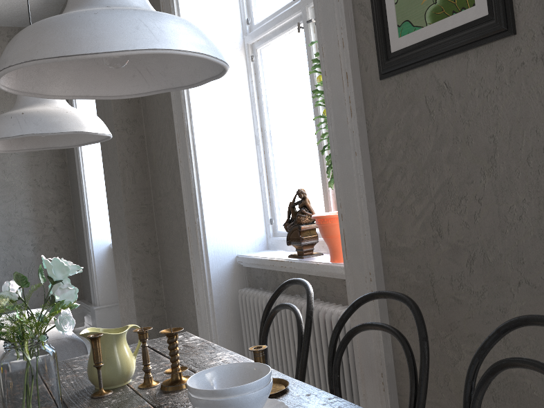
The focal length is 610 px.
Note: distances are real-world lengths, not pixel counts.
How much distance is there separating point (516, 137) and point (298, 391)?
83 cm

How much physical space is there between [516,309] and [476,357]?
8.8 inches

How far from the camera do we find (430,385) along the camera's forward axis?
6.04ft

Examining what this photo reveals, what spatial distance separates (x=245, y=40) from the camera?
3.51 m

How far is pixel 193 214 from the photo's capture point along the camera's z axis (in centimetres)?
343

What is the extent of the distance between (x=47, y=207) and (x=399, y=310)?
561 centimetres

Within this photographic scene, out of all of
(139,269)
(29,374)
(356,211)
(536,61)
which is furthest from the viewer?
(139,269)

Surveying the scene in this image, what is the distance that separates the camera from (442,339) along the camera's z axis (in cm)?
177

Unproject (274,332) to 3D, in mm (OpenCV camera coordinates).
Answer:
(15, 647, 3097)

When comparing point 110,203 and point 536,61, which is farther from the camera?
point 110,203

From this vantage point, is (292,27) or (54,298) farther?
(292,27)

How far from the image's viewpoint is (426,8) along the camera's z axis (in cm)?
166

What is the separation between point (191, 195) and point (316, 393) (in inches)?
80.4

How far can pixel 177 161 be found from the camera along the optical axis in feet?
12.0

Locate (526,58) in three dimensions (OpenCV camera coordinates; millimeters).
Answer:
(596, -341, 1397)

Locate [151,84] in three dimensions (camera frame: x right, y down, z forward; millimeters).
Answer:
(-237, -237, 1220)

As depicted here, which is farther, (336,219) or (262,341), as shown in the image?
(336,219)

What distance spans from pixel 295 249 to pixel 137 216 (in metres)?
1.54

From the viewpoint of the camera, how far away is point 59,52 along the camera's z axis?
86cm

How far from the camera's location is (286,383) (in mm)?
1605

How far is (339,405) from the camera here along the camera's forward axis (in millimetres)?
1416

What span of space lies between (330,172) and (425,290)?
0.93 m

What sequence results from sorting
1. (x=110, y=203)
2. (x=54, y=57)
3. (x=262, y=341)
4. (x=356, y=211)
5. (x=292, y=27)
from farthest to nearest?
(x=110, y=203), (x=292, y=27), (x=262, y=341), (x=356, y=211), (x=54, y=57)
